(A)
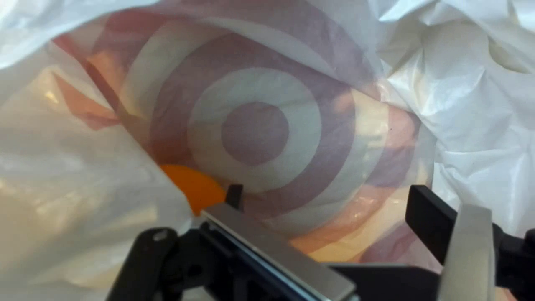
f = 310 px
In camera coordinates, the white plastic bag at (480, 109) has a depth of 6.4 in.
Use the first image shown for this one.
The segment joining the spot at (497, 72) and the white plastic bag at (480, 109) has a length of 0.9 in.
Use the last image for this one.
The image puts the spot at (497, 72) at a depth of 5.7 in.
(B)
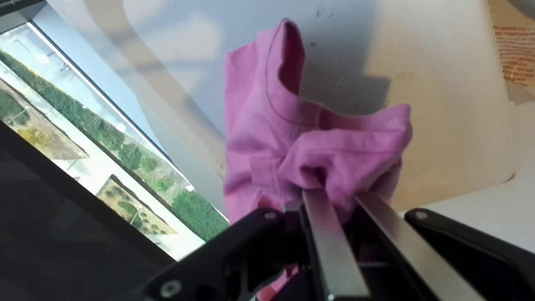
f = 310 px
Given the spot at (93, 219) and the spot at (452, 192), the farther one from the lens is the spot at (93, 219).
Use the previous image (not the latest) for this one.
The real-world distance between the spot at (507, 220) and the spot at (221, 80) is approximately 6.9 in.
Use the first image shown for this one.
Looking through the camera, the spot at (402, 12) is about 5.1 in away.
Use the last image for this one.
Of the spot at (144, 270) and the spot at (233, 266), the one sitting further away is the spot at (144, 270).
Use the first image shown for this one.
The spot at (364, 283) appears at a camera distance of 3.3 in.
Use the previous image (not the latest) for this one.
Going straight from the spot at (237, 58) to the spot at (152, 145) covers 3.1 in.
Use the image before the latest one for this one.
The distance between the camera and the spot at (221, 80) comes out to 7.3 in.
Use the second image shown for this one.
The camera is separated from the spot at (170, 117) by 11.5 in.
